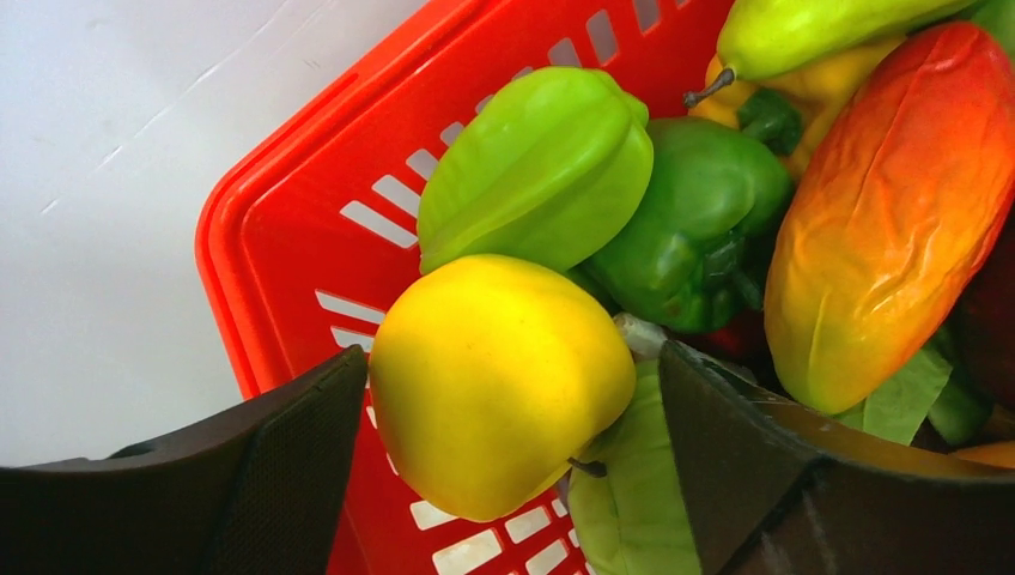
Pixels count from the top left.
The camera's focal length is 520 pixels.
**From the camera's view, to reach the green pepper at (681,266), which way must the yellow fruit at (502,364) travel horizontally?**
right

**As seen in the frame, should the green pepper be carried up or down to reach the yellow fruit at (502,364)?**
down

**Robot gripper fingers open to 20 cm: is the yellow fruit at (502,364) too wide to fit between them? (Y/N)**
N

